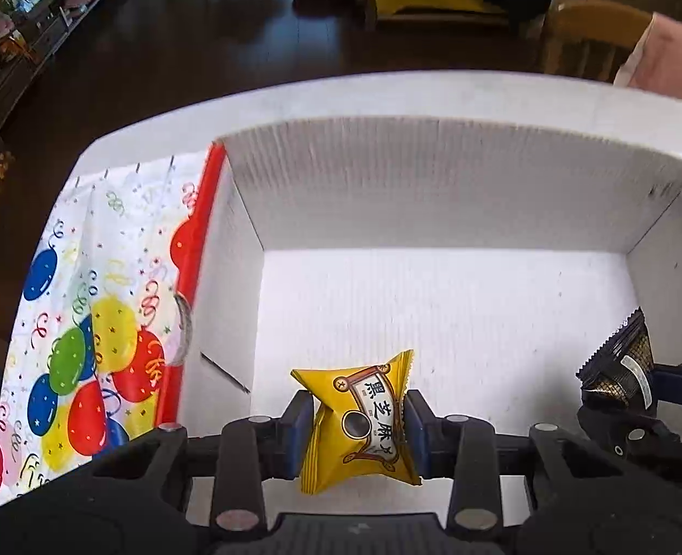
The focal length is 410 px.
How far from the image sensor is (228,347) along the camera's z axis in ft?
0.653

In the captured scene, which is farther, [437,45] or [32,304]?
[437,45]

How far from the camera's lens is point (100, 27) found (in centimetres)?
225.4

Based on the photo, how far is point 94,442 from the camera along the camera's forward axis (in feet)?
0.734

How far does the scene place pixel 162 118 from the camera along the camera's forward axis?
0.372 m

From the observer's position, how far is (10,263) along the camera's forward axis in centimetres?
125.4

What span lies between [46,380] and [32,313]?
69 mm

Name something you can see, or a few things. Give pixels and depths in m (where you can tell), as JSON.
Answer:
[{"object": "balloon-print cloth", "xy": [85, 322], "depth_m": 0.267}, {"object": "white cardboard box", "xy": [438, 191], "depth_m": 0.223}, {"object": "yellow snack packet", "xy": [357, 419], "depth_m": 0.140}, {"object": "black packet", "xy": [620, 360], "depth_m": 0.149}, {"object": "pink cloth", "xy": [671, 58]}]

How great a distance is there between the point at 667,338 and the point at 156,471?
0.281 metres

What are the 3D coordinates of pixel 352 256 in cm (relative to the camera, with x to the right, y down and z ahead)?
(0.8, -1.4, 27.3)

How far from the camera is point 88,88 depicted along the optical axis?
5.856ft

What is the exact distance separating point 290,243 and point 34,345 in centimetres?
23.4

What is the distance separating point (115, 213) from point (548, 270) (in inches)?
13.42

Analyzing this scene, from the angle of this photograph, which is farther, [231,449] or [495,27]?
[495,27]

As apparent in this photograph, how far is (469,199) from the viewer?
8.87 inches

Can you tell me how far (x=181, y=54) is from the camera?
70.34 inches

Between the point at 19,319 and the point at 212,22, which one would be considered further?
the point at 212,22

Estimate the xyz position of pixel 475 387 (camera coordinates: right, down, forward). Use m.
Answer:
(0.080, 0.065, 0.227)
